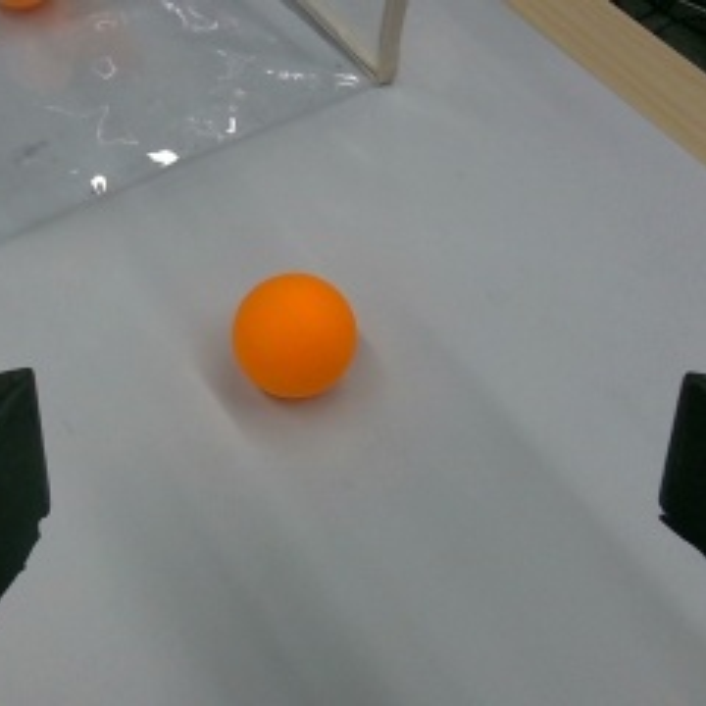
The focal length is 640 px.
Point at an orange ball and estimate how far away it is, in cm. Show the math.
Location: (292, 333)
Edge pixels: (294, 275), (294, 398)
Apparent span = 398 - 275 = 123 px
True span ≈ 3.8 cm
Distance = focal length · true span / apparent span = 640 · 3.8 / 123 = 19.8 cm
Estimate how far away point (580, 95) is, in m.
0.312
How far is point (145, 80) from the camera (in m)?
0.282
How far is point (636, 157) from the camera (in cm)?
29.5
